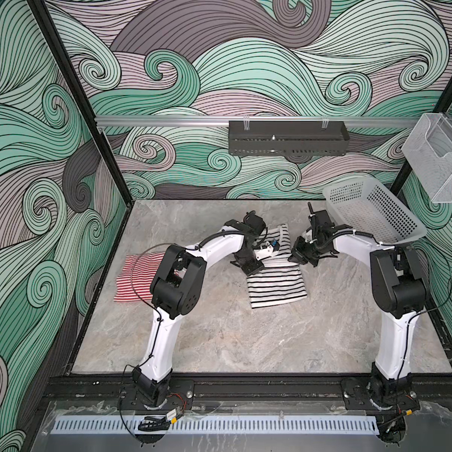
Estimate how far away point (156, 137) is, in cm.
103.9
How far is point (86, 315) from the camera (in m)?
0.95
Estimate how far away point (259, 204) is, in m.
1.23
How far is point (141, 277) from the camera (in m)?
0.94
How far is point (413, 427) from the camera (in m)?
0.70
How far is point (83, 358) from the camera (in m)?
0.81
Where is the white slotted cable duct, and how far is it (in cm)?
(118, 425), 70.8 cm
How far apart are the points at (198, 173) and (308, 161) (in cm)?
46.6
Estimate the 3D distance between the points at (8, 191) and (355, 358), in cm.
102.0
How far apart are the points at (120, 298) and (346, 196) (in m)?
0.98
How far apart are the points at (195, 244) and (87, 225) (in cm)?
57.5
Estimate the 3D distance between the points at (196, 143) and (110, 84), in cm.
33.6
